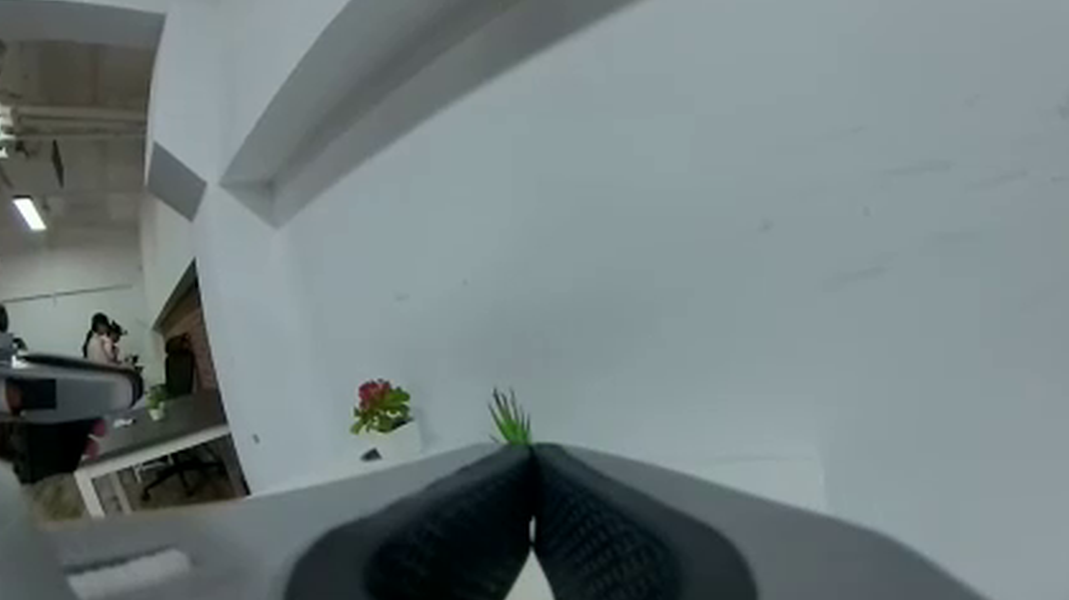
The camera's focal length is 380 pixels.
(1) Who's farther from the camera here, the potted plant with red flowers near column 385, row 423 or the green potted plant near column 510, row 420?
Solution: the potted plant with red flowers
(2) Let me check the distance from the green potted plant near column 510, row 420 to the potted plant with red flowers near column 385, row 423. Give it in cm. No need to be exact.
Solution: 26 cm
